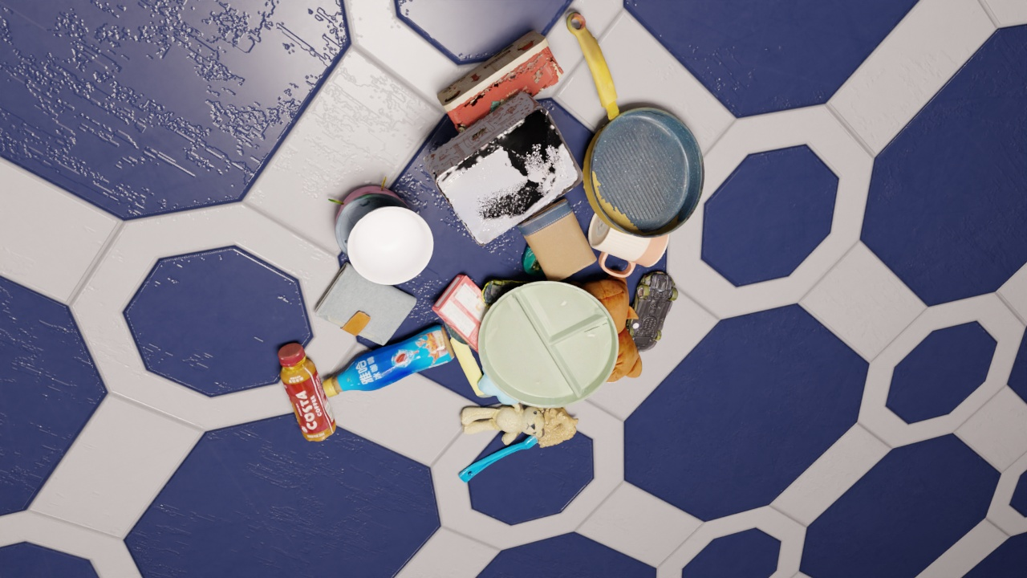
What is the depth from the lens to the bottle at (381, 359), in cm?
122.2
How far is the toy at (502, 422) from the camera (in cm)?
134.2
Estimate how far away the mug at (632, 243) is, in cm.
120.7
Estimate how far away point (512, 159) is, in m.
0.978
